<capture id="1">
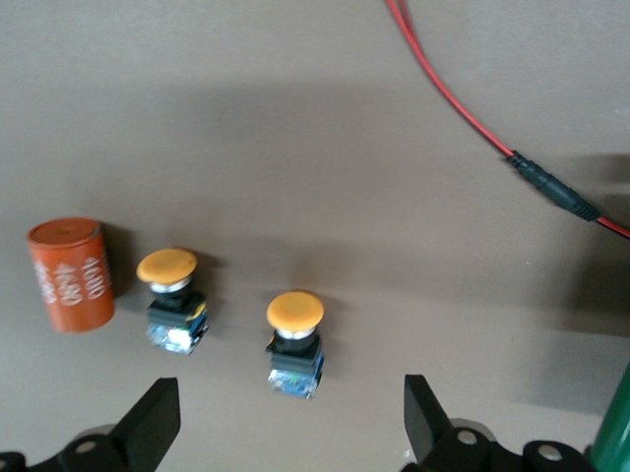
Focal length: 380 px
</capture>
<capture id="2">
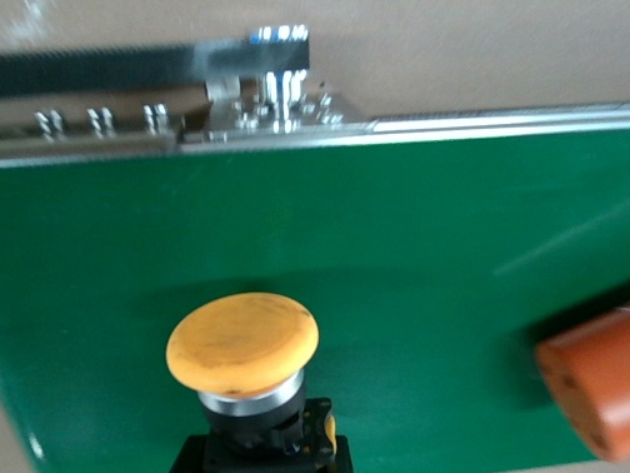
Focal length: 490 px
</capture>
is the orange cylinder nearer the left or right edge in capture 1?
left

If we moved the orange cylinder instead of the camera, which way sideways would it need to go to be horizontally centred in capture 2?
left

